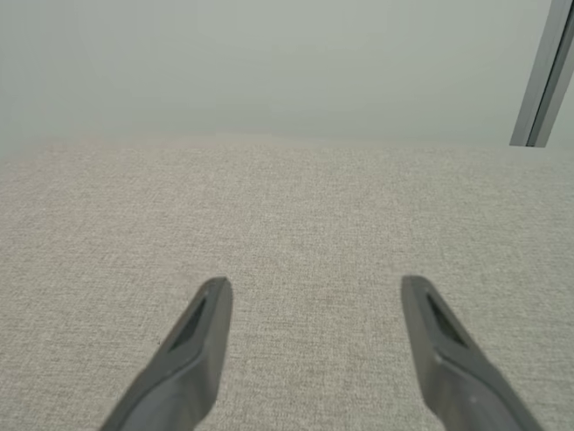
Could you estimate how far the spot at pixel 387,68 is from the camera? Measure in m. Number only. 0.623
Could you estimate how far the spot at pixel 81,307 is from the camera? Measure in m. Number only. 0.232
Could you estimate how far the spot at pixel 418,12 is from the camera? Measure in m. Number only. 0.579
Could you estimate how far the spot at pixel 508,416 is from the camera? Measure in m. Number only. 0.061
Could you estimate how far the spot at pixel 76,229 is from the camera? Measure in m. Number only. 0.291
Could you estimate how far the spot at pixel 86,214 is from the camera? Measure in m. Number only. 0.306
